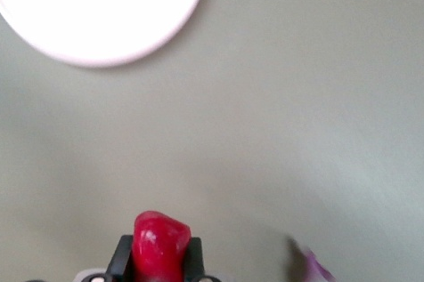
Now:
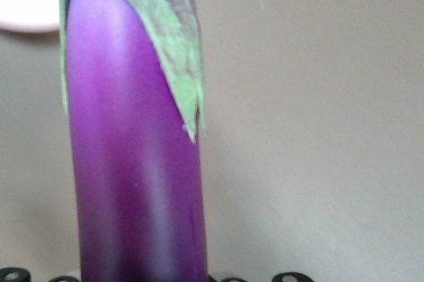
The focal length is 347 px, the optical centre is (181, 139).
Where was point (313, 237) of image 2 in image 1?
[410, 187]
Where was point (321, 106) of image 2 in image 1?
[392, 66]
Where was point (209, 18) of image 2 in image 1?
[271, 14]
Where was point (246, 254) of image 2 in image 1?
[351, 215]
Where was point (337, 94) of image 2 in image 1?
[406, 51]
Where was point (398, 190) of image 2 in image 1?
out of view
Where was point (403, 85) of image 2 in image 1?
out of view
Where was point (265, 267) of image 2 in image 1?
[371, 222]
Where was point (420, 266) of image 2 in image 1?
out of view
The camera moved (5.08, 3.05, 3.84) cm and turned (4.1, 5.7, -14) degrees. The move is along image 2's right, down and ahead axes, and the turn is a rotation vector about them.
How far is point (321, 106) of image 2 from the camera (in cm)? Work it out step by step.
Match in image 1: (392, 66)
Lens distortion: small
With the camera's turn undone = (392, 66) rotated by (-4.1, -5.7, 14) degrees = (354, 140)
Parallax in y = 140 - 106 = 34 px
Pixels from centre = 140 - 139 = 1 px
Depth = (focal length * move down - pixels from centre * move ahead) / parallax = (347 * 3.05 - 1 * 3.84) / 34 = (1058.35 - 3.84) / 34 = 1054.51 / 34 = 31.0 cm
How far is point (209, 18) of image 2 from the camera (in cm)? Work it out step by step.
Match in image 1: (271, 14)
Lens distortion: small
With the camera's turn undone = (271, 14) rotated by (-4.1, -5.7, 14) degrees = (257, 64)
Parallax in x = 257 - 209 = 48 px
Pixels from centre = 257 - 181 = 76 px
Depth = (focal length * move right - pixels from centre * move ahead) / parallax = (347 * 5.08 - 76 * 3.84) / 48 = (1762.76 - 291.84) / 48 = 1470.92 / 48 = 30.6 cm
